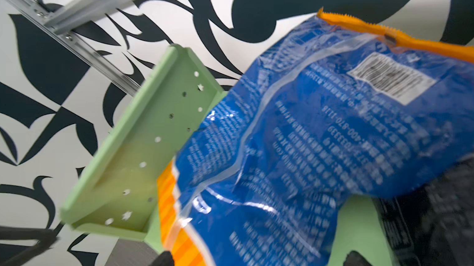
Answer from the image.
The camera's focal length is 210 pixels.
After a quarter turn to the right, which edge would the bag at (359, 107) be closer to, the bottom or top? bottom
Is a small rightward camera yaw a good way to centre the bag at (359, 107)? yes
